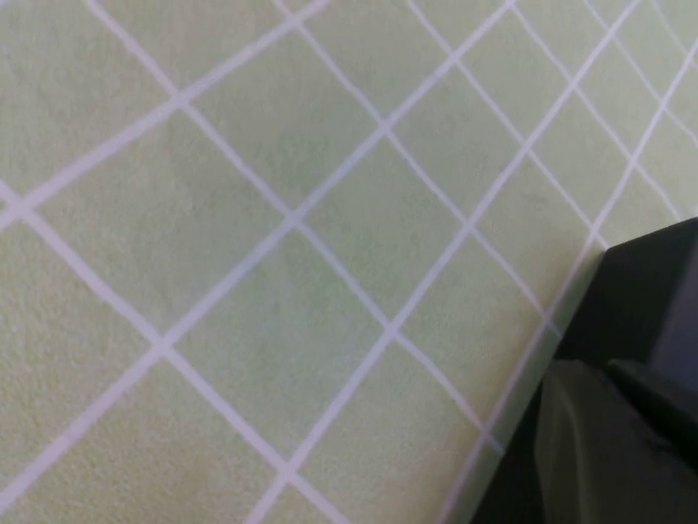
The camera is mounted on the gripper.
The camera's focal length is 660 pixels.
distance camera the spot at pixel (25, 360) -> 12.5 cm
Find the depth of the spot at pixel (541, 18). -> 25.6 cm
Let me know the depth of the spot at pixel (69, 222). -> 13.8 cm
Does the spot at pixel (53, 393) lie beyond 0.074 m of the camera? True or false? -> True
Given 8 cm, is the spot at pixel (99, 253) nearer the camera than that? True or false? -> False
